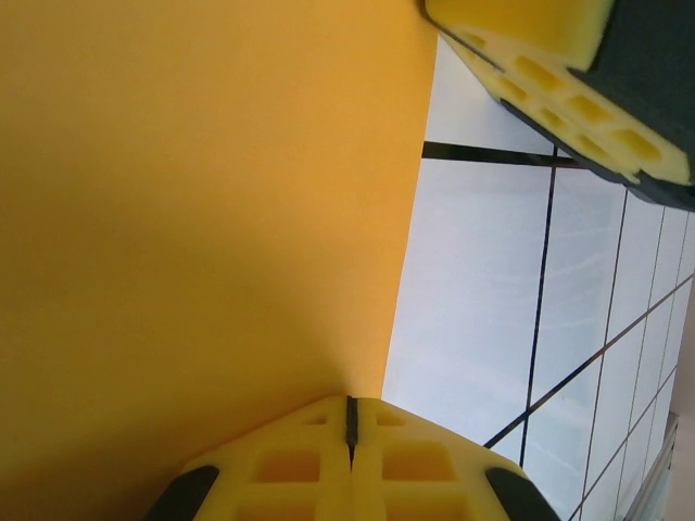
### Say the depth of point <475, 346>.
13.5 centimeters

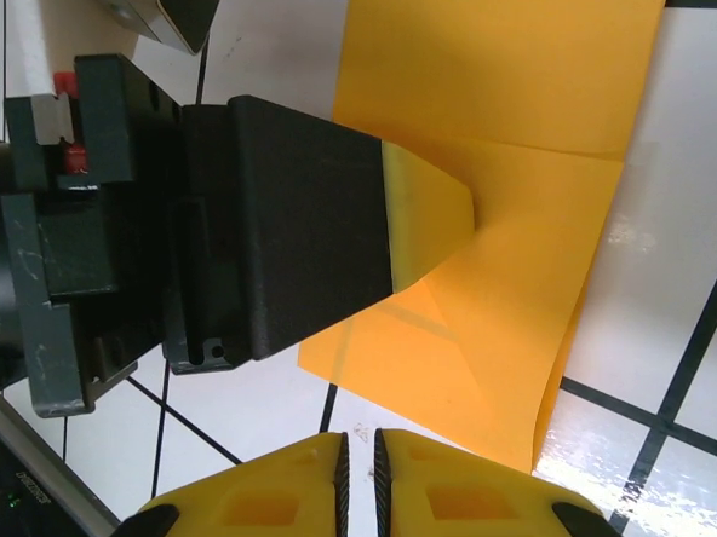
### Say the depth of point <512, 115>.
13.7 centimeters

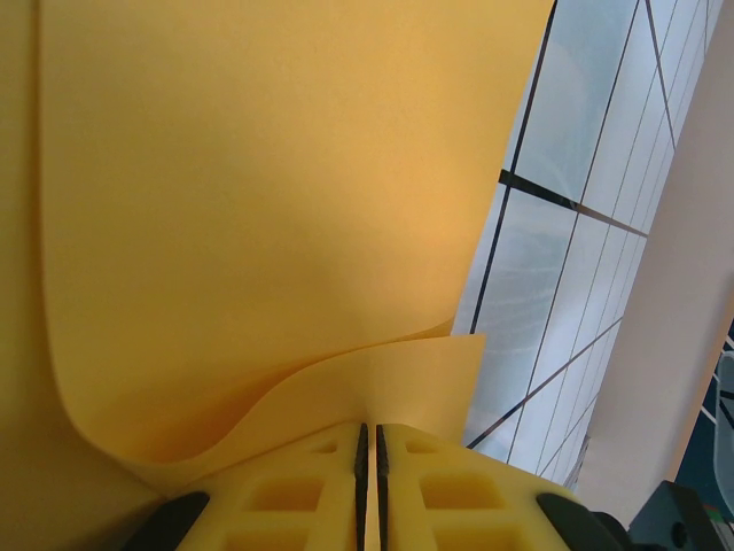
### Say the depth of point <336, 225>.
7.7 centimeters

